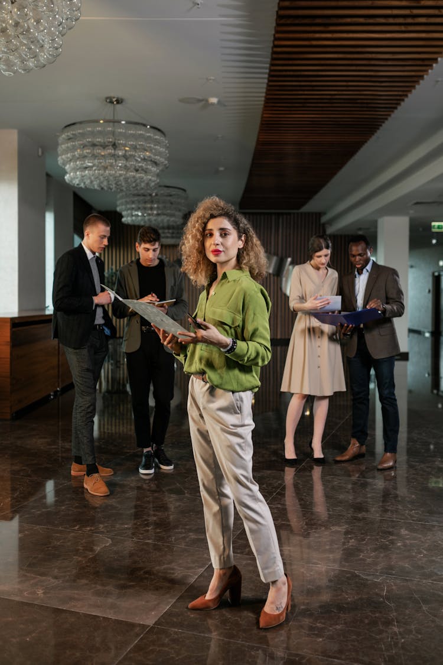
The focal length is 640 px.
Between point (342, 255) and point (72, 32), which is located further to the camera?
point (342, 255)

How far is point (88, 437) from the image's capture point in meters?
4.38

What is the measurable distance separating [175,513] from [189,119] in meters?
6.11

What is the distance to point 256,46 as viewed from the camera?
19.0 feet

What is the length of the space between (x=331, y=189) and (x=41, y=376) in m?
8.48

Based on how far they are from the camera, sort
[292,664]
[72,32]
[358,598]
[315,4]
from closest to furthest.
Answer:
[292,664] → [358,598] → [315,4] → [72,32]

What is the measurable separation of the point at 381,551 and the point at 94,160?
5.43m

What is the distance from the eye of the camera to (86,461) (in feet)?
14.2

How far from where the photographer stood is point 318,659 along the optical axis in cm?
230

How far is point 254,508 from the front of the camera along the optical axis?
2.45m

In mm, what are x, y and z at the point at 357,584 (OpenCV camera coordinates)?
(623, 1157, 2930)

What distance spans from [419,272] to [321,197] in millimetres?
12405

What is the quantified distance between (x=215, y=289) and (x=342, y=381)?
2799 mm

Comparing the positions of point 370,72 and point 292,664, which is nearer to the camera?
point 292,664

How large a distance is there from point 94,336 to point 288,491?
172cm

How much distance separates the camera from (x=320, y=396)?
5.14m

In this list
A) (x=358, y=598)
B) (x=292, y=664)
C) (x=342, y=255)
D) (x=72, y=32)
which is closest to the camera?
(x=292, y=664)

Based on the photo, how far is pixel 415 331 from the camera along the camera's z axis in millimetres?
26656

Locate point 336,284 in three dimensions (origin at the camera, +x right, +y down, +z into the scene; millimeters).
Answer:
(925, -390, 5129)

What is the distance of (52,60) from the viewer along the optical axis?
4.21 meters

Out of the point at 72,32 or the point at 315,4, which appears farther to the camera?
the point at 72,32

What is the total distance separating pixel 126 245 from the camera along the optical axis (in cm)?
1942

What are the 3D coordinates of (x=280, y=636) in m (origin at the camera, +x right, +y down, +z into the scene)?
(0.23, 1.17, 2.46)
